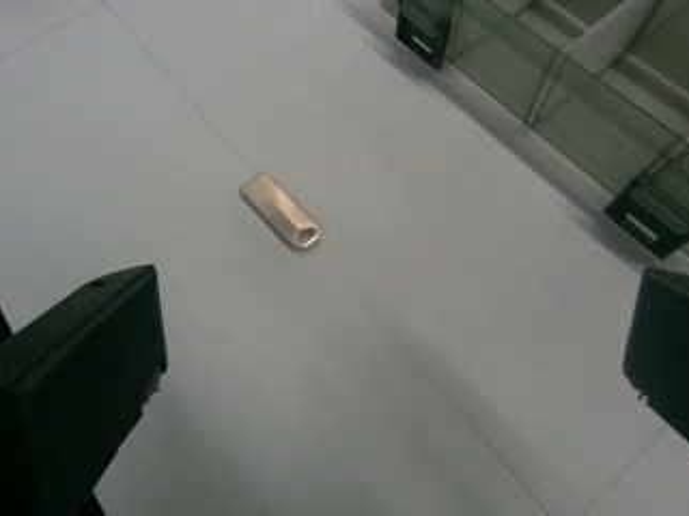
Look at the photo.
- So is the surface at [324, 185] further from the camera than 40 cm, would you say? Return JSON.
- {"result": false}
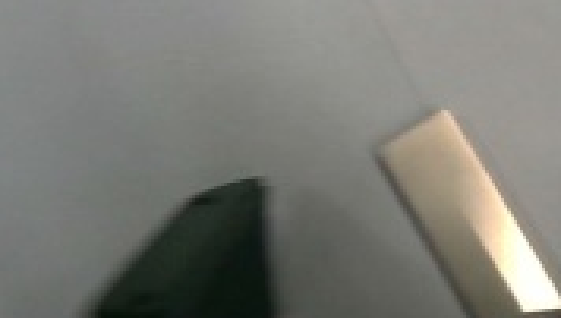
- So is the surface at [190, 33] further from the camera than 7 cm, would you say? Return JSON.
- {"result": true}
